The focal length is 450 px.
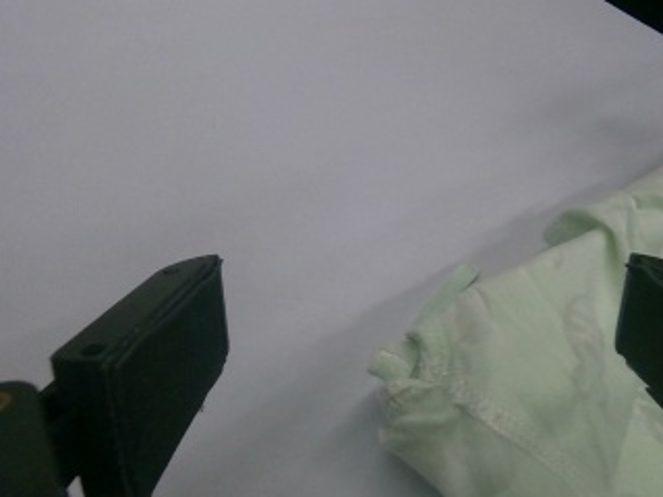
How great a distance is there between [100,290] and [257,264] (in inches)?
2.08

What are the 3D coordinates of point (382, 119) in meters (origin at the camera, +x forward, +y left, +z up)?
(0.246, -0.028, 0.071)

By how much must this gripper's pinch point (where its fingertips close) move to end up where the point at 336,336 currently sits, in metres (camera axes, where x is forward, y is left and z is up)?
(0.048, 0.019, -0.024)

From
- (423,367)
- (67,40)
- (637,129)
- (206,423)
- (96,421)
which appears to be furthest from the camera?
(637,129)

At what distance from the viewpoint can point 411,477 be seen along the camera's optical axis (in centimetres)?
13.3

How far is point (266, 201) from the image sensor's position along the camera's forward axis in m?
0.20

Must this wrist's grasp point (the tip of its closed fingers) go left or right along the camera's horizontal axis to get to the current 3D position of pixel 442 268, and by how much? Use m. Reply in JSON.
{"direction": "right", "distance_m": 0.026}

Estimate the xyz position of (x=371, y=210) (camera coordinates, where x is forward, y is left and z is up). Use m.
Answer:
(0.201, -0.019, 0.017)

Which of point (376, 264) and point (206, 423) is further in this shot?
point (376, 264)

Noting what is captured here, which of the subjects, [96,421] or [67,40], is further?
[67,40]

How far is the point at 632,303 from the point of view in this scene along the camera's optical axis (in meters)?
0.08

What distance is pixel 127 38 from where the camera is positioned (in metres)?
0.26

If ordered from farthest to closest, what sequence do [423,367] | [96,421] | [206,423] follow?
[206,423] > [423,367] > [96,421]

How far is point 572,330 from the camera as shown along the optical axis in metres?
0.12

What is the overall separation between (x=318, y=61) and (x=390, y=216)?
128 mm

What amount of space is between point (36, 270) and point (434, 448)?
0.14m

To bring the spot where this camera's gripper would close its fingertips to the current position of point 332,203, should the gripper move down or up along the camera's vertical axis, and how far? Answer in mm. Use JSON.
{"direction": "up", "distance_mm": 27}

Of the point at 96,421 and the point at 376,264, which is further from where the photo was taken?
the point at 376,264

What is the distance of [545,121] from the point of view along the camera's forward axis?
27.2cm

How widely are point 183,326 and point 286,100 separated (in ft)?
0.62

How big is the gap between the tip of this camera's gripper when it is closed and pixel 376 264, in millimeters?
70

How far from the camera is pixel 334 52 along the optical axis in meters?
0.28

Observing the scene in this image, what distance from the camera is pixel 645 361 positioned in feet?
0.25

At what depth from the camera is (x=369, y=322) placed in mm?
165

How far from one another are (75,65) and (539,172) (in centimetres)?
24.6

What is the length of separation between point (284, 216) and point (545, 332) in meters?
0.11

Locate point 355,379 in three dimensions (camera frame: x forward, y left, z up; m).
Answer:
(0.150, -0.008, -0.044)
